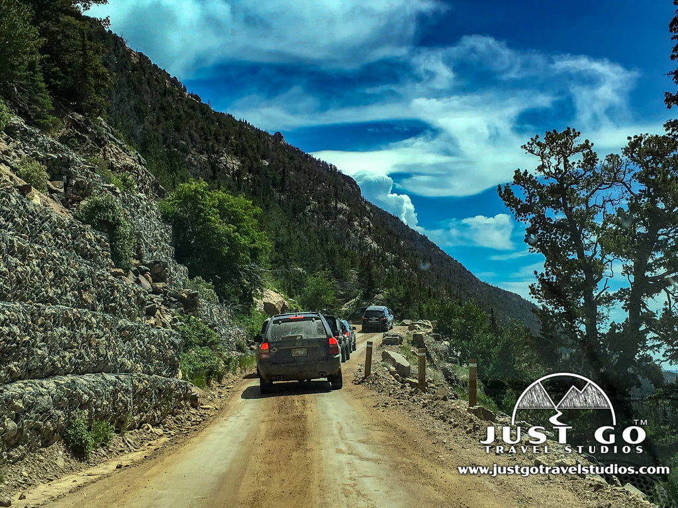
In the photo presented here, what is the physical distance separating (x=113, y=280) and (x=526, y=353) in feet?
70.2

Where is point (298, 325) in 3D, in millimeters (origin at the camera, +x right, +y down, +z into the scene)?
(-1050, 1883, 13438)

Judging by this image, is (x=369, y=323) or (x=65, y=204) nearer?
(x=65, y=204)

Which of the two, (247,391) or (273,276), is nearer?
(247,391)

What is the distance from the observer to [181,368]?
47.0ft

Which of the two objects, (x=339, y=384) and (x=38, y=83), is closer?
(x=339, y=384)

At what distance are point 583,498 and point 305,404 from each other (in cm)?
686

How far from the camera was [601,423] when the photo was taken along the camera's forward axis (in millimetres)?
20531

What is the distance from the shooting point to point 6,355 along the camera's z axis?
6598mm

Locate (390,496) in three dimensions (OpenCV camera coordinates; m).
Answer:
(0.54, 2.53, 5.35)

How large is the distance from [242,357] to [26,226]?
12.6 metres

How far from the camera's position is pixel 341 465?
657 centimetres

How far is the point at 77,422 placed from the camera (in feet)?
23.6

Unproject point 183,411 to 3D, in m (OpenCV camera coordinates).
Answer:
(-3.32, 3.37, 10.95)

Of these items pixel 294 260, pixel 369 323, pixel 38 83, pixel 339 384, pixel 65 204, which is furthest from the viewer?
pixel 294 260

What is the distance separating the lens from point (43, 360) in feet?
24.2

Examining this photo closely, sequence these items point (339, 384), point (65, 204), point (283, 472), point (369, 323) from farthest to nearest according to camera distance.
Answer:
point (369, 323) > point (65, 204) > point (339, 384) > point (283, 472)

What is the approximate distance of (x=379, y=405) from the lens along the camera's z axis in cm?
1157

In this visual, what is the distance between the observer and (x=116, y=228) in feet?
58.4

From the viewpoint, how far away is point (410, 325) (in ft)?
159

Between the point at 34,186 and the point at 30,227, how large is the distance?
278 inches

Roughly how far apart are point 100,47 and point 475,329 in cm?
4397

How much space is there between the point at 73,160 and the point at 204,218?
1192 centimetres
